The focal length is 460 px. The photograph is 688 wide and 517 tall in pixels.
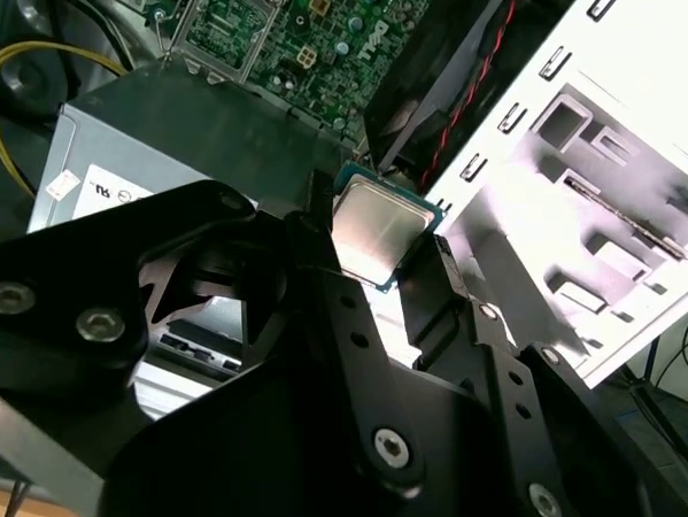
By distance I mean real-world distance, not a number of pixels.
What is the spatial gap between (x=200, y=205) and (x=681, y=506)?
0.112 m

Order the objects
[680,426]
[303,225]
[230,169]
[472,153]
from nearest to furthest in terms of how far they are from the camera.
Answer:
[303,225] → [472,153] → [230,169] → [680,426]

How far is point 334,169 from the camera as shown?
0.936 ft

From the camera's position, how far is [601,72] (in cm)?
32.0

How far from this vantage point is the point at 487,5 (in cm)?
15.8

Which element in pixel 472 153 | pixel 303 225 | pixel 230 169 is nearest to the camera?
pixel 303 225

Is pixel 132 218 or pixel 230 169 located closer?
pixel 132 218

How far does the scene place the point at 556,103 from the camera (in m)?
0.292

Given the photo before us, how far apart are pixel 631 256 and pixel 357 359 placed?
394 mm

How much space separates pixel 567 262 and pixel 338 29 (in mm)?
275

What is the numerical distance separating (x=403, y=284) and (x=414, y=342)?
26mm

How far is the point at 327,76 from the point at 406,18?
61 millimetres

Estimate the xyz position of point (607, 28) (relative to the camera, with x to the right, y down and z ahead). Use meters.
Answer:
(0.088, -0.077, 0.150)

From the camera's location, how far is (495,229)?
38.2 centimetres

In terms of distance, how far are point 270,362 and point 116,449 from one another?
0.086 ft

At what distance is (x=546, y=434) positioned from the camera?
0.269 feet

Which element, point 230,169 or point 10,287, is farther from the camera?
point 230,169

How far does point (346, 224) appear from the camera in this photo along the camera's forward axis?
0.149 m

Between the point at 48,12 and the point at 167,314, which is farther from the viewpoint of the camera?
the point at 48,12

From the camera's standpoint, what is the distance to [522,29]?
0.532 ft

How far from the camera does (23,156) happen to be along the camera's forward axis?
0.328m

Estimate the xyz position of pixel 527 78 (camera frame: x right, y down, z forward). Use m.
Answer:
(0.064, -0.063, 0.158)

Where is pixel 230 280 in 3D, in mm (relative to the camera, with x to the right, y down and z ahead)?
(-27, 5, 107)
